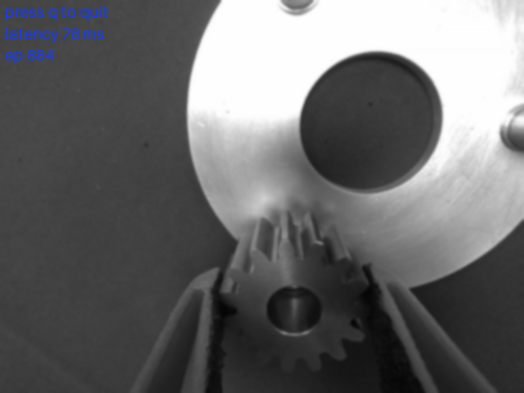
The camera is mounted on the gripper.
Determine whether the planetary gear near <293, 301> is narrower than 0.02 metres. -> No
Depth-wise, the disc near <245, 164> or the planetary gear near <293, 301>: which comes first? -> The closer one is the planetary gear.
